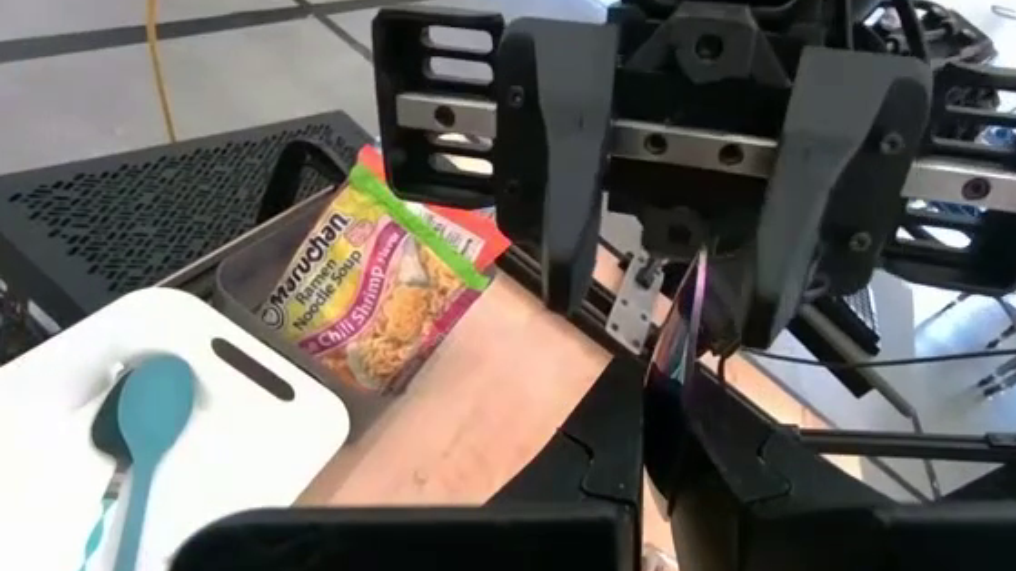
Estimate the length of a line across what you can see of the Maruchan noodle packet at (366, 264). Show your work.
Actual size ≈ 11.3 cm
Edges: (313, 228), (452, 324)
Apparent size = √((452 - 313)² + (324 - 228)²) = 169 px
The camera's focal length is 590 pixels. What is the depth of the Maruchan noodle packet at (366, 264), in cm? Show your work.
Depth = focal length × actual size / apparent size = 590 × 11.3 / 169 = 39.4 cm
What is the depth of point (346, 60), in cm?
230.1
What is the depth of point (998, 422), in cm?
378.2
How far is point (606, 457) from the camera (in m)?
0.067
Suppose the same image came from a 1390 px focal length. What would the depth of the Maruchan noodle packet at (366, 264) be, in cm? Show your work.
Depth = focal length × actual size / apparent size = 1390 × 11.3 / 169 = 92.9 cm
